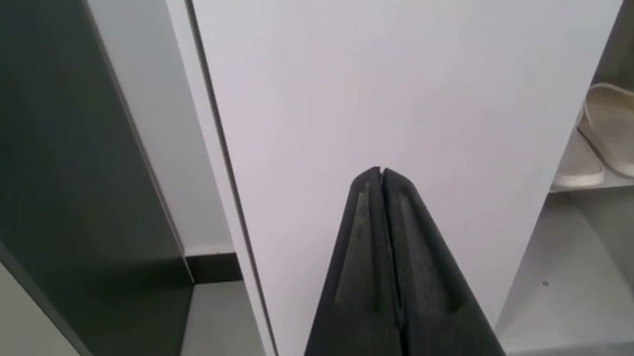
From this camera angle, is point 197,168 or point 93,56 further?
point 197,168

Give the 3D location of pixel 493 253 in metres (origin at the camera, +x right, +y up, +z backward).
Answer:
(0.157, -0.067, -0.370)

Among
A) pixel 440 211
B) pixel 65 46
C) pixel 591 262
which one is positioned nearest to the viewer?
pixel 440 211

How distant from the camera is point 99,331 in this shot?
455 millimetres

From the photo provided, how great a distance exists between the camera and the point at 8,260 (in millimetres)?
342

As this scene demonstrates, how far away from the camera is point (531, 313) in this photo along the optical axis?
538 millimetres

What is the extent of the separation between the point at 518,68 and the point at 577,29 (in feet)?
0.12

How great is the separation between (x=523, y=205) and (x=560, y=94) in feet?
0.33

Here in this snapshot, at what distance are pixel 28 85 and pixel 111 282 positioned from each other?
0.726 ft

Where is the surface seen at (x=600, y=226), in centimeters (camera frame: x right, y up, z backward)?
(42.4, -7.2, -61.3)

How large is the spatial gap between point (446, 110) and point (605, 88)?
327 mm

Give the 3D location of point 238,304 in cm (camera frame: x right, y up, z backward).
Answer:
(-13.5, -21.8, -73.9)

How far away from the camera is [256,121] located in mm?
267

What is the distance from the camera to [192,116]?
57.9 centimetres

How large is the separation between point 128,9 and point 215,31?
327 millimetres

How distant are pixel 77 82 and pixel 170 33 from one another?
11.6 cm

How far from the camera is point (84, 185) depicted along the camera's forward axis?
454 millimetres

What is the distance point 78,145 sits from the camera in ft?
1.48

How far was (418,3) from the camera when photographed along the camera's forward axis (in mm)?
230

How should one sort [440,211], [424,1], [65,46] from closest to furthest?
1. [424,1]
2. [440,211]
3. [65,46]

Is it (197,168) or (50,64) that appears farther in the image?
(197,168)

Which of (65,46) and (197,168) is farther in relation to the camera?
(197,168)

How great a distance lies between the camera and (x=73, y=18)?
46.4 centimetres
